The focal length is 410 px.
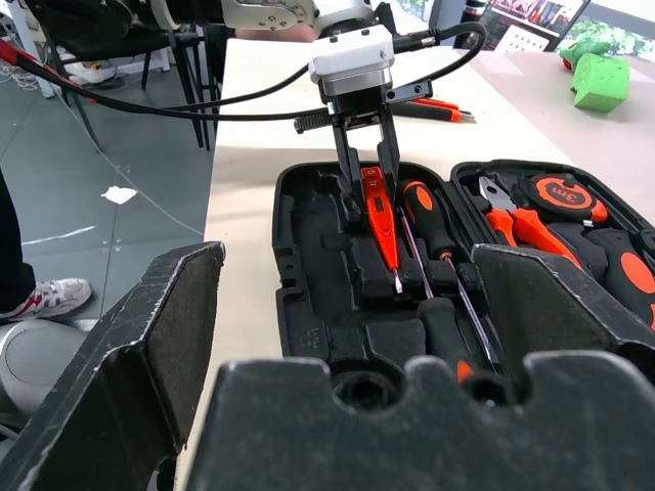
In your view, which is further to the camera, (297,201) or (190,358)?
(297,201)

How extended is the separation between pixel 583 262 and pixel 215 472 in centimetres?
30.8

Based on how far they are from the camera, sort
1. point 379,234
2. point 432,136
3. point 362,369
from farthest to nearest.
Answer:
point 432,136
point 379,234
point 362,369

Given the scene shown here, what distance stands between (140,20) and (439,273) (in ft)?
0.917

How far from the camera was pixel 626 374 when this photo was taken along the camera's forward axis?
0.049m

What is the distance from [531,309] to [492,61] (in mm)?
701

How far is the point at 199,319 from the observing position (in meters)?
0.079

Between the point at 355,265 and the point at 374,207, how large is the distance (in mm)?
52

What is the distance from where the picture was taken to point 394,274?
0.261 metres

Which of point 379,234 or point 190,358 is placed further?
point 379,234

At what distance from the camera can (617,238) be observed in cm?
29.8

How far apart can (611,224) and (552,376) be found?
0.343m

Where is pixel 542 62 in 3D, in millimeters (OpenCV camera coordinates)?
(364, -302, 675)

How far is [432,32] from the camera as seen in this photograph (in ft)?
0.836

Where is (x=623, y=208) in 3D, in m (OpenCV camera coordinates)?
(0.239, -0.027, 0.322)

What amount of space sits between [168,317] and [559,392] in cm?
5.6

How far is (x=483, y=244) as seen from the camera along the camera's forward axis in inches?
3.75

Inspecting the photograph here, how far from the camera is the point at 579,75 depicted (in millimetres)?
569

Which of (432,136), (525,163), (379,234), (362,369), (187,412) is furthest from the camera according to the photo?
(432,136)

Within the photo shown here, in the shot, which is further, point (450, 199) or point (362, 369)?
point (450, 199)

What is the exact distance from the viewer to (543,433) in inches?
1.66

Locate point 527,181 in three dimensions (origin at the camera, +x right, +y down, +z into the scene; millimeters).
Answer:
(173, -52, 346)

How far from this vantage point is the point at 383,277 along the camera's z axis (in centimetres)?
25.7
